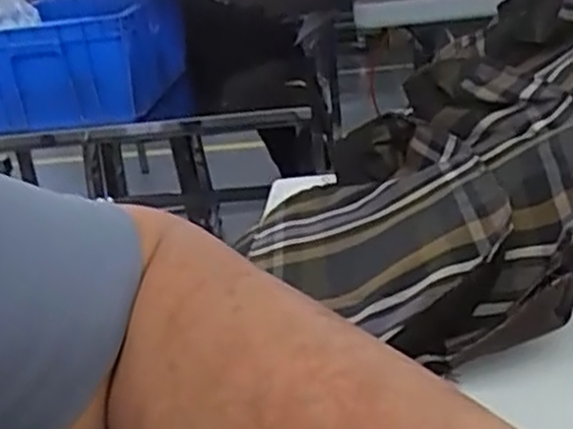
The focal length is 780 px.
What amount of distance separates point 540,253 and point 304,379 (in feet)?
0.591

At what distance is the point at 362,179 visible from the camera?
0.553m

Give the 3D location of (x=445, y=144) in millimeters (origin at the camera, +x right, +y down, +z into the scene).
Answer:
(100, -44, 496)

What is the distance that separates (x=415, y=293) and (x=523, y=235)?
0.058 m

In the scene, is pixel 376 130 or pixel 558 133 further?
pixel 376 130

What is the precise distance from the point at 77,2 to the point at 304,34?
577 mm

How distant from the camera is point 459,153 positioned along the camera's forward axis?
1.610 feet

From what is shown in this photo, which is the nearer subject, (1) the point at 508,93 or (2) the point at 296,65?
(1) the point at 508,93

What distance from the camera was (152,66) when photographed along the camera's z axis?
166.9 cm

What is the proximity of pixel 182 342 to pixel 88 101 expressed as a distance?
1.298 m

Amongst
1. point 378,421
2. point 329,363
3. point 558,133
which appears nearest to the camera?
point 378,421

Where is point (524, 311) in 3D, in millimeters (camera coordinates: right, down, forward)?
(97, 40, 324)

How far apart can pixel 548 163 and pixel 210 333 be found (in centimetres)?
22.5

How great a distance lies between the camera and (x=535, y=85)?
0.467 meters

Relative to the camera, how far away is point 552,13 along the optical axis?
515 mm

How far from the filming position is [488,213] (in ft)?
1.312

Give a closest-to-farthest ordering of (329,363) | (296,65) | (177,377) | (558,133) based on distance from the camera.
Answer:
(329,363) → (177,377) → (558,133) → (296,65)

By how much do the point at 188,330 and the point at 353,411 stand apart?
0.240 feet

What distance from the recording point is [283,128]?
4.979 feet

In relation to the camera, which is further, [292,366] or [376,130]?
[376,130]

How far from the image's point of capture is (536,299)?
1.045 ft

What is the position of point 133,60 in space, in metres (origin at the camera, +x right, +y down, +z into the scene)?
(-0.304, -0.306, 1.552)

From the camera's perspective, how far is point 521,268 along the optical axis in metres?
0.375
